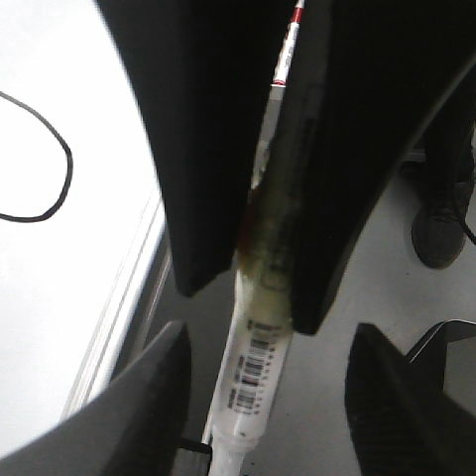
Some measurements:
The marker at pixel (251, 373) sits 1 cm from the gripper's fingertips.
